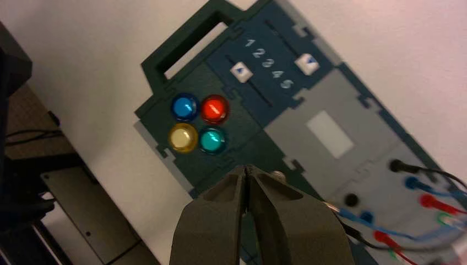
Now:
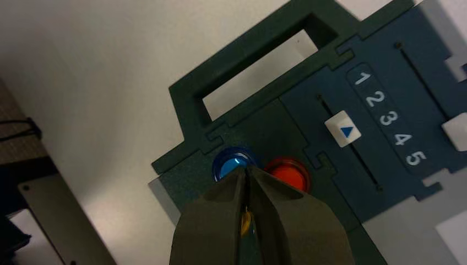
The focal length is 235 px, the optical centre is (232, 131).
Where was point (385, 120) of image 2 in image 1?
[265, 64]
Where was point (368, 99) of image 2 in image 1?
[254, 53]
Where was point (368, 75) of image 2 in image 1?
[253, 40]
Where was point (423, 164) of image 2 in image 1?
[292, 87]
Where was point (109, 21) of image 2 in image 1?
[101, 36]
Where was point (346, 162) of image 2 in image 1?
[248, 92]
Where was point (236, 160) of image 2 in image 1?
[185, 101]
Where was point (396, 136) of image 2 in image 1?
[273, 72]
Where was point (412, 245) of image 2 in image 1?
[294, 137]
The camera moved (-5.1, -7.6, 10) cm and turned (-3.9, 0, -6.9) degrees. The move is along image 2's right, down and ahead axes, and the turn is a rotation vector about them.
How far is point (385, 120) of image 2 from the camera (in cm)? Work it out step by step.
In image 1: (265, 64)
Lens distortion: small
Corrected for the turn = (265, 64) rotated by (3.9, 0, 6.9) degrees = (275, 51)
Disparity in x = 275 − 385 = -110 px
Pixels from centre = 275 − 232 = 43 px
Depth = (focal length × move right − pixels from centre × move ahead) ÷ disparity = (235 × (-5.1) − 43 × 10) ÷ (-110) = (-1198.5 − 430) ÷ (-110) = -1628.5 ÷ (-110) = 14.8 cm
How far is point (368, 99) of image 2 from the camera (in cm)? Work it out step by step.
In image 1: (254, 53)
Lens distortion: small
Corrected for the turn = (254, 53) rotated by (3.9, 0, 6.9) degrees = (265, 38)
Disparity in x = 265 − 368 = -103 px
Pixels from centre = 265 − 232 = 33 px
Depth = (focal length × move right − pixels from centre × move ahead) ÷ disparity = (235 × (-5.1) − 33 × 10) ÷ (-103) = (-1198.5 − 330) ÷ (-103) = -1528.5 ÷ (-103) = 14.8 cm
